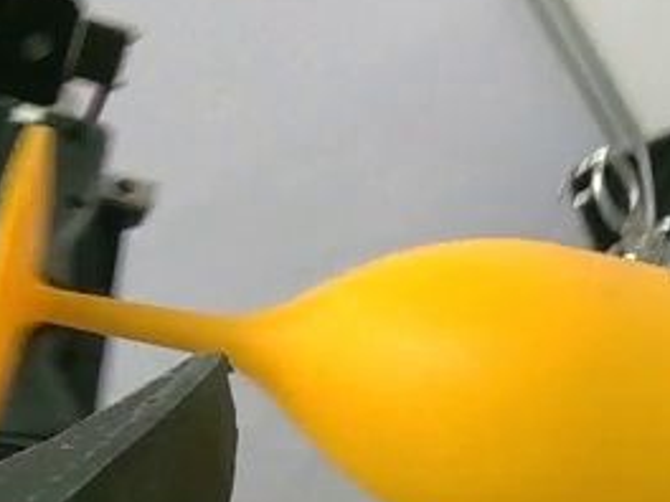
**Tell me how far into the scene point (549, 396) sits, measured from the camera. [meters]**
0.230 meters

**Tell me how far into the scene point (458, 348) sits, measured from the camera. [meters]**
0.234 meters

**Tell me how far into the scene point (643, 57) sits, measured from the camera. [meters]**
1.029 meters

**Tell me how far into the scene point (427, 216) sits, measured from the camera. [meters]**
1.005 meters

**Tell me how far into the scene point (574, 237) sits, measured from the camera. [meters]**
1.065 meters

